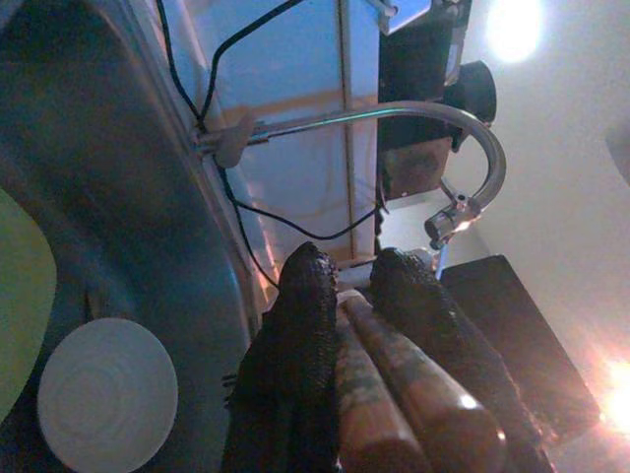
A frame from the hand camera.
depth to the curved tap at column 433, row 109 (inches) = 18.6
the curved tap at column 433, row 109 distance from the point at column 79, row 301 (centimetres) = 46.1
